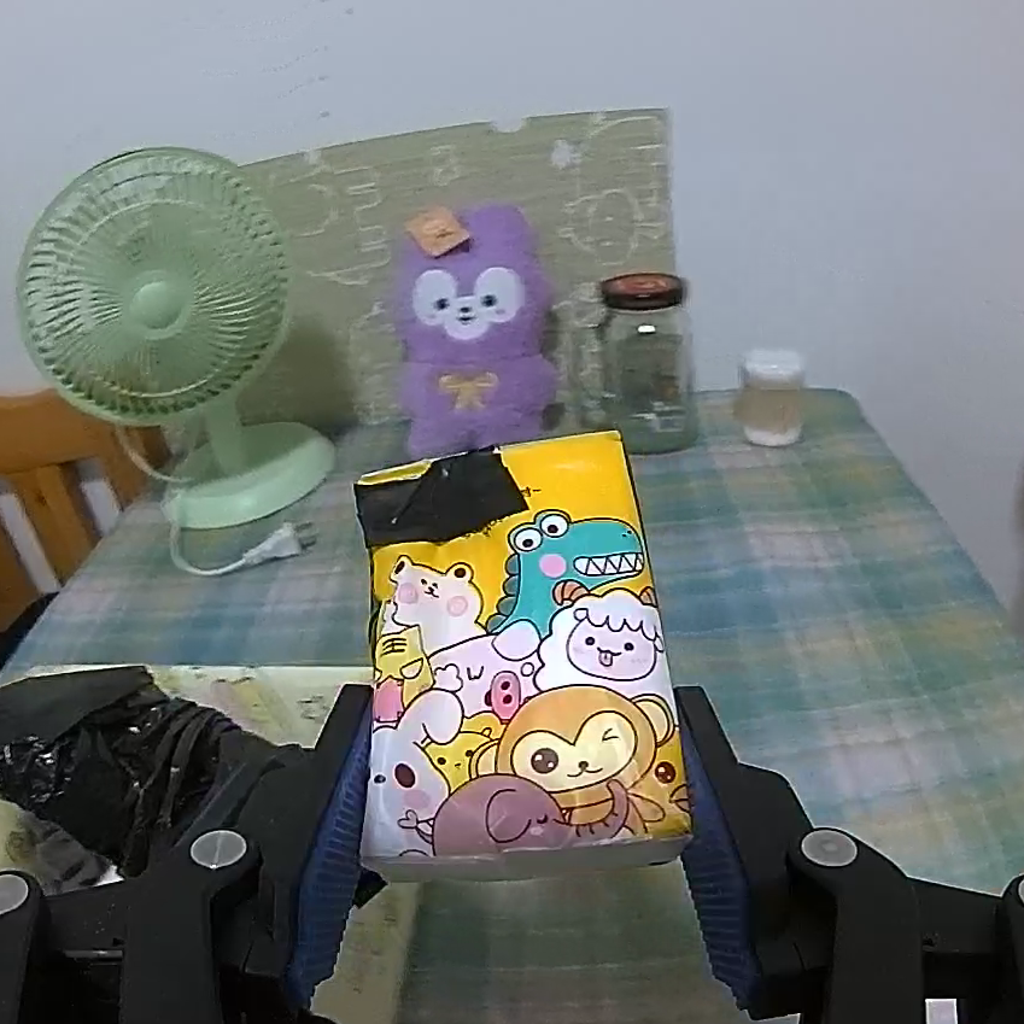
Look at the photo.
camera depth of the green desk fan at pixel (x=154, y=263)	45.7 centimeters
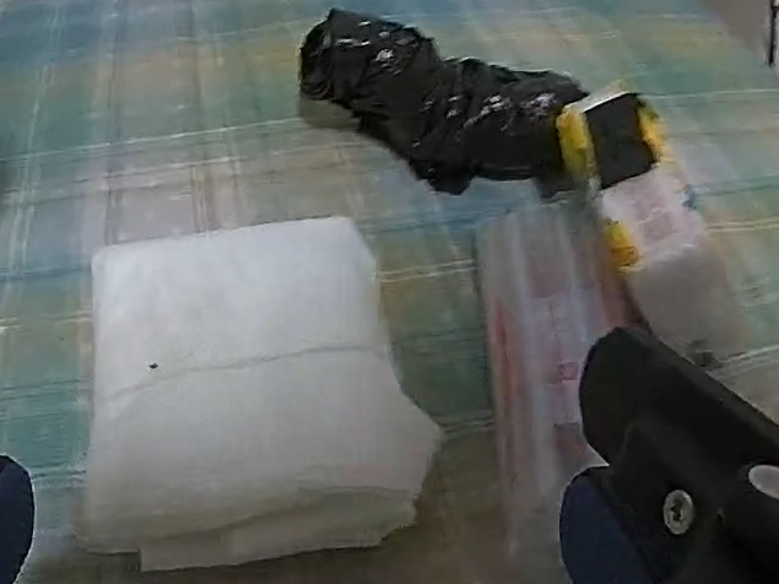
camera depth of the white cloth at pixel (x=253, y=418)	15.1 centimeters
